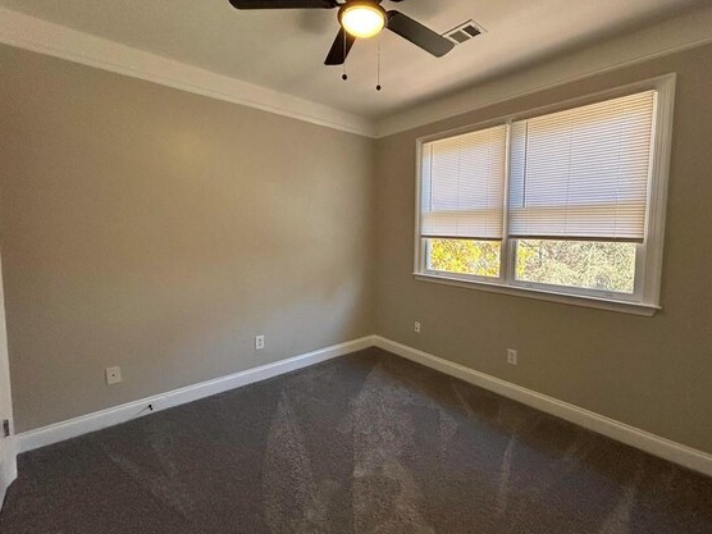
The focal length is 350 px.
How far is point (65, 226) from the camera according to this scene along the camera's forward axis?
2.31 meters

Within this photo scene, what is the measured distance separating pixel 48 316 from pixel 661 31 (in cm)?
414

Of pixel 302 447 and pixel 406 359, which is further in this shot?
pixel 406 359

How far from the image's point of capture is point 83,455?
7.35ft

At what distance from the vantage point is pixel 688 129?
1878 mm

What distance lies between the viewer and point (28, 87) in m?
2.13

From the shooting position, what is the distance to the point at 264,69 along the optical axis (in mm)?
2669

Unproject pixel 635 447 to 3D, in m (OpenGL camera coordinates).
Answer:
(1.81, -1.16, -2.17)

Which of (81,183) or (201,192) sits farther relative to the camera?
(201,192)

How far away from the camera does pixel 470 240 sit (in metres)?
3.12

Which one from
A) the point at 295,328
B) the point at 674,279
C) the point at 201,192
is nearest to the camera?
the point at 674,279

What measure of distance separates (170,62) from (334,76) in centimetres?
120

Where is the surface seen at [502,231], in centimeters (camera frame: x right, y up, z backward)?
(123, 30, -282)

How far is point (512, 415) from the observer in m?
2.59

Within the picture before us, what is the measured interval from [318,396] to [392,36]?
2707 millimetres

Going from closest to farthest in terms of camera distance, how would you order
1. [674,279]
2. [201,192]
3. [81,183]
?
[674,279] < [81,183] < [201,192]

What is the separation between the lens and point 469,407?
2715 millimetres

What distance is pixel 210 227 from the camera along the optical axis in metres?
2.88

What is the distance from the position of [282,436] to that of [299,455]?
0.25 meters

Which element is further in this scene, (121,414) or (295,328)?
(295,328)

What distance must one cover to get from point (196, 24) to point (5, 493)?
9.12 feet

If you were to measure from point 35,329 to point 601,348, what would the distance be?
3.67 m

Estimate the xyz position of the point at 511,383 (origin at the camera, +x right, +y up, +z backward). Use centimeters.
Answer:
(130, -97, -284)
